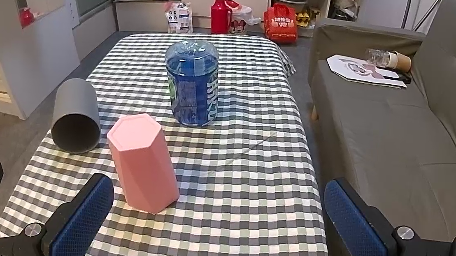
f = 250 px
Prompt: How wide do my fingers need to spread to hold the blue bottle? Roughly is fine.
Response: 7 cm

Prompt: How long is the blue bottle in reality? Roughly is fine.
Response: 12 cm

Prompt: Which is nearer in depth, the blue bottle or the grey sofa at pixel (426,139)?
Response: The blue bottle

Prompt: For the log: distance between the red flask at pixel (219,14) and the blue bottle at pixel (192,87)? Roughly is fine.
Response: 140 cm

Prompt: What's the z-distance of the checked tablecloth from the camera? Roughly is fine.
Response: 26 cm

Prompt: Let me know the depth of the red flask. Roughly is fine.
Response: 161 cm

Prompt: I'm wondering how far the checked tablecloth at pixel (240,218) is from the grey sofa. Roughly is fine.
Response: 75 cm

